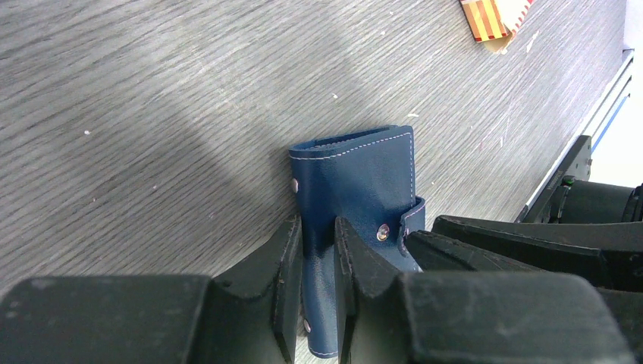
[request] What's the camera depth reading for the spot at column 189, row 162 in inches? Answer in JSON.
[reply] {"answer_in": 4.7}
[request] Tell me the distance from the camera to the card holder seen at column 364, row 174. Give it in inches. Answer in JSON.
[reply] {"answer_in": 5.9}
[request] how far away is the spot at column 472, row 142 from the camera in this shot
Give it in inches. Answer in JSON.
[reply] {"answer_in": 9.6}
